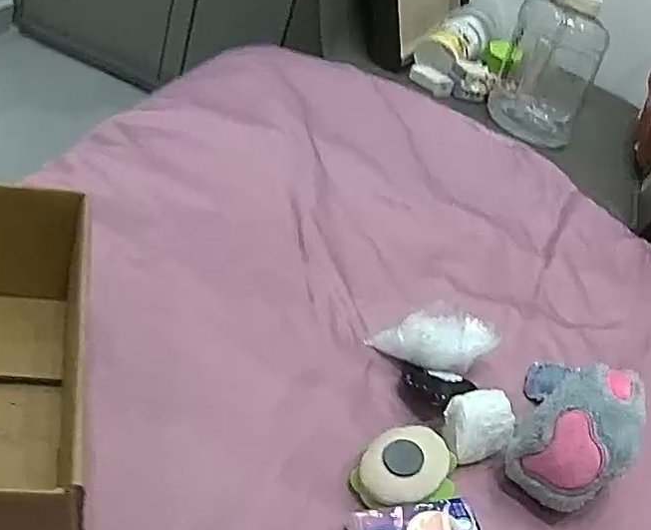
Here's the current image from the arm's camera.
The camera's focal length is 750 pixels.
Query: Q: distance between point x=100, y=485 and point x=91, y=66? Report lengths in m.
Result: 1.393 m
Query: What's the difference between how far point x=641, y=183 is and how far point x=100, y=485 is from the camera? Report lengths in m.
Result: 0.558 m
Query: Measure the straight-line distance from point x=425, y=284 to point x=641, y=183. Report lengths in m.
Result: 0.519 m
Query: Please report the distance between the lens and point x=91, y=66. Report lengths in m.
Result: 1.581 m
